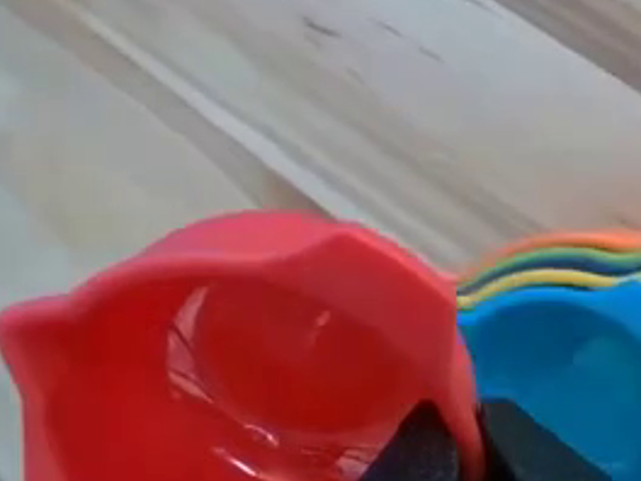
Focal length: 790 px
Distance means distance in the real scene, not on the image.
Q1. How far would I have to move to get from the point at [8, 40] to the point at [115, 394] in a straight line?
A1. ~28.0 cm

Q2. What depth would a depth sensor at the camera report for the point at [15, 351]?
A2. Around 10.9 cm.

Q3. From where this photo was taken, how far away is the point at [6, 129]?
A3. It's about 36.6 cm away.

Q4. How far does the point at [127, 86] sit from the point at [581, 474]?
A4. Around 28.0 cm.

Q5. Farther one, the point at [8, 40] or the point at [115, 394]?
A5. The point at [8, 40] is farther.

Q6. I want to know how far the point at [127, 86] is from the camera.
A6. About 32.3 cm from the camera.

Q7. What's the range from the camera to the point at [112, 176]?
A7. The depth is 33.4 cm.

